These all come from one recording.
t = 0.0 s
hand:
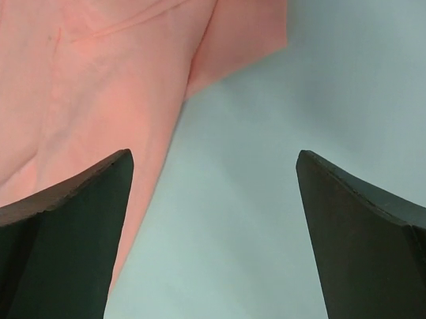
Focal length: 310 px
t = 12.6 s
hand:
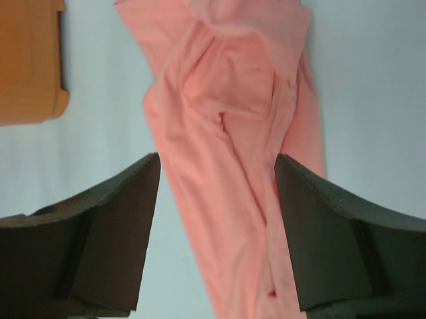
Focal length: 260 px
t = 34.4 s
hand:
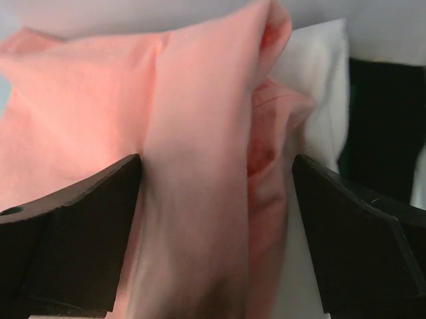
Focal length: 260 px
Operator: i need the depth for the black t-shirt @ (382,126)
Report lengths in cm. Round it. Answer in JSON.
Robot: {"result_cm": 22}
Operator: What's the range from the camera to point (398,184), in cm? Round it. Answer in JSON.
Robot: {"result_cm": 22}
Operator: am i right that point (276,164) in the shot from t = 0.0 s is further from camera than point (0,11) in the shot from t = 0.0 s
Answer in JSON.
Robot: {"result": false}
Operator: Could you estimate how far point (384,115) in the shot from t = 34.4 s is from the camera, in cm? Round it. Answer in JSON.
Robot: {"result_cm": 22}
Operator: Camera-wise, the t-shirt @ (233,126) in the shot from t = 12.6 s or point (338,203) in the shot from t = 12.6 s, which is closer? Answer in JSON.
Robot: {"result": "point (338,203) in the shot from t = 12.6 s"}
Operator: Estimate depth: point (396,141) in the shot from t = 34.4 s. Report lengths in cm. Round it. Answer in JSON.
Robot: {"result_cm": 22}
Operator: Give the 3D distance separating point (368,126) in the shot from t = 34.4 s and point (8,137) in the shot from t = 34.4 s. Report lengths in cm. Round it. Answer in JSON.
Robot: {"result_cm": 29}
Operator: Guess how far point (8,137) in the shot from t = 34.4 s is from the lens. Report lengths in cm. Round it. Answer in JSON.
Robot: {"result_cm": 18}
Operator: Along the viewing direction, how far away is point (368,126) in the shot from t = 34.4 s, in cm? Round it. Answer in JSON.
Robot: {"result_cm": 22}
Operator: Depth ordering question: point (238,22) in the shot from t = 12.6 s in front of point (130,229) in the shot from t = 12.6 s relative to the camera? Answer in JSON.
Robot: {"result": false}
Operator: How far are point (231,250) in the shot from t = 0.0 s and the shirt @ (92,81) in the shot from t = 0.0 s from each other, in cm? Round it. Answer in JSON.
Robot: {"result_cm": 20}
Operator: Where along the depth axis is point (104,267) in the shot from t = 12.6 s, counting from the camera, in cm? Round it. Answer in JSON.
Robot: {"result_cm": 9}
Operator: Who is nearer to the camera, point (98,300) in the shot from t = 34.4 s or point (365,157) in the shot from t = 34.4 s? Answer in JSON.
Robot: {"result": "point (98,300) in the shot from t = 34.4 s"}
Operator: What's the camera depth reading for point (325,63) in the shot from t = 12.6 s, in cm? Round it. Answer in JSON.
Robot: {"result_cm": 30}
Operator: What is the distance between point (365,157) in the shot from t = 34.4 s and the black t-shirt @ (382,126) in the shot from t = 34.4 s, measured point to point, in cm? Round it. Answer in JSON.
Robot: {"result_cm": 3}
